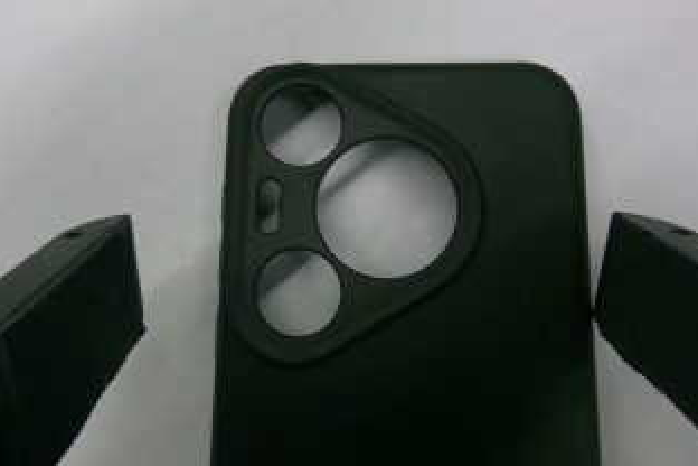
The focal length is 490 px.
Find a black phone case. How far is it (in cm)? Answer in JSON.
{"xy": [441, 377], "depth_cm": 10.2}
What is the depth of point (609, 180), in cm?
11.5
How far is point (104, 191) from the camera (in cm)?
12.4
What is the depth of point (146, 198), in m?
0.12
